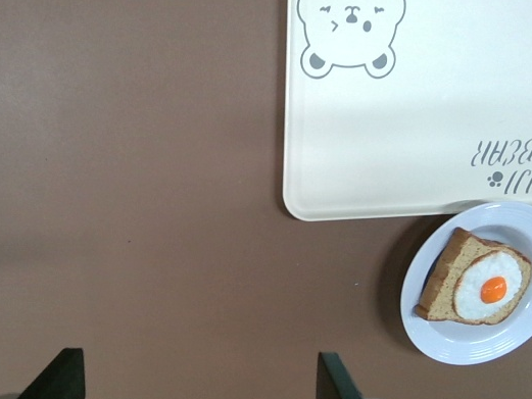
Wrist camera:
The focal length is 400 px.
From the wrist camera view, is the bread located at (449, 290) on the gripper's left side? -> no
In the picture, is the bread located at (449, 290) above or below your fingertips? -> above
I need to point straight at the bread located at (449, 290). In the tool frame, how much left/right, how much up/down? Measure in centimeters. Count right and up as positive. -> (27.3, -4.4)
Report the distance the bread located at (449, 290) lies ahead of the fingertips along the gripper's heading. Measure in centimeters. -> 29.8
